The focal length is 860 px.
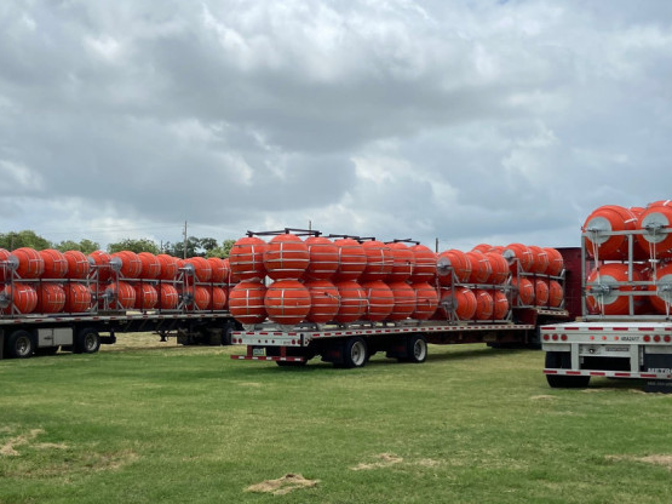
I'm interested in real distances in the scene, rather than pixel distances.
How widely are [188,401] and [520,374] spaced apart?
7873mm

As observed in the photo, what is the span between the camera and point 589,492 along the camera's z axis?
7.55 m

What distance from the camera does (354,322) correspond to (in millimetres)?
22162

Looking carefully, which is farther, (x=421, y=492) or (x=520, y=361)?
(x=520, y=361)

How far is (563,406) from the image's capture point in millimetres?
13060

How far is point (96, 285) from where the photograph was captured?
30256 mm

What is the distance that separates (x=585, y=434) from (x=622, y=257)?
731 centimetres

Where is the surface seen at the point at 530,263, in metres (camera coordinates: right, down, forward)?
(6.46, 0.38, 28.60)

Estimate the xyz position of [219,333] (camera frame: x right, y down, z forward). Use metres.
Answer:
(-4.62, 3.25, 34.14)

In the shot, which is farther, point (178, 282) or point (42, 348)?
point (178, 282)

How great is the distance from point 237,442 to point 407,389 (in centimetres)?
627

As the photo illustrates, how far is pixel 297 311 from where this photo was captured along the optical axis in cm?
2007

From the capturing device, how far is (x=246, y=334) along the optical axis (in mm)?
20322

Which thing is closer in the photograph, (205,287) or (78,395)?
(78,395)

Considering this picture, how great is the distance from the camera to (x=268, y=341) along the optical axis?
20047mm

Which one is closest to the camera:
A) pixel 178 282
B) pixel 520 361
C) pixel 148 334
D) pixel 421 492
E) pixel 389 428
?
pixel 421 492

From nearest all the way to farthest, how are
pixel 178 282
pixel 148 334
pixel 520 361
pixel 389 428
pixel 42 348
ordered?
1. pixel 389 428
2. pixel 520 361
3. pixel 42 348
4. pixel 178 282
5. pixel 148 334

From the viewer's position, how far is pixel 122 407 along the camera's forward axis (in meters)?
13.5

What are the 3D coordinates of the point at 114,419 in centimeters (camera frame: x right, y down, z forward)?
(-312, 236, 1209)

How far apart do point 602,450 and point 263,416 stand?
495 cm

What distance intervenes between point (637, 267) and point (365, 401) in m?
6.52

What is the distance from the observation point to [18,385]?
1725cm

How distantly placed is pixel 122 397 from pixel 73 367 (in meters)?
8.04
